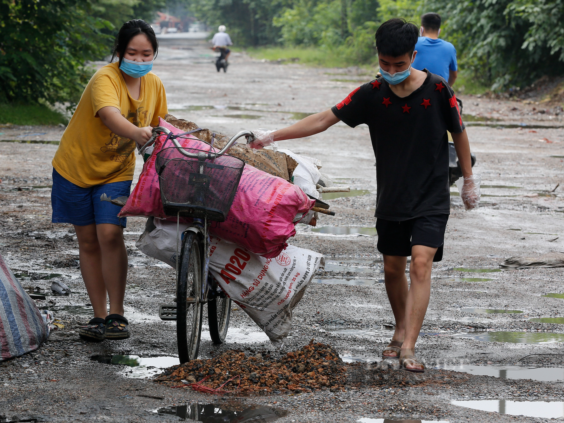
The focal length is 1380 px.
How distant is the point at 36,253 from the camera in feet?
37.6

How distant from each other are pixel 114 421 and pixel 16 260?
5585 mm

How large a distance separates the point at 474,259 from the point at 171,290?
129 inches

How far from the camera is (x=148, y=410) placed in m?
5.97

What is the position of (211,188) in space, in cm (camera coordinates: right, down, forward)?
(-34, -11, 678)

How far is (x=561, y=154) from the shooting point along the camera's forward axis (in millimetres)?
23756

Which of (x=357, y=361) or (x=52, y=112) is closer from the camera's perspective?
(x=357, y=361)

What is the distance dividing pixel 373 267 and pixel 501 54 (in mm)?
32464

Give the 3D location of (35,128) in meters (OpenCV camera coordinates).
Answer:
(-4.65, -1.55, 26.06)

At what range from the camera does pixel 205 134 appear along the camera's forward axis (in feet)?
24.8

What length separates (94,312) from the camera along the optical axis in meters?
8.46

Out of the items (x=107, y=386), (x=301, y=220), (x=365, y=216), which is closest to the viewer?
(x=107, y=386)

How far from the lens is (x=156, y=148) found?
717 cm

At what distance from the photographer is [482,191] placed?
1784cm

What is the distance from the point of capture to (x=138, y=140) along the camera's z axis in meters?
7.30

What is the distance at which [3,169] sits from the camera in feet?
60.2

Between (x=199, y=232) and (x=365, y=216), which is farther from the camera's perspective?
(x=365, y=216)

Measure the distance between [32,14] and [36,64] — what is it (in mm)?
1056

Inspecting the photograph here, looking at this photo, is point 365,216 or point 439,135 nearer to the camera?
point 439,135

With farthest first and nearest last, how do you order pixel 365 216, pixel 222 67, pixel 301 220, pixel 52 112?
pixel 222 67 → pixel 52 112 → pixel 365 216 → pixel 301 220

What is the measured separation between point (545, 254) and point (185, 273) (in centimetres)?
596

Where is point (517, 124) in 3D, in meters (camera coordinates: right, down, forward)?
(5.38, -1.99, 31.62)

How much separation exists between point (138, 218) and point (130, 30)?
6637 mm
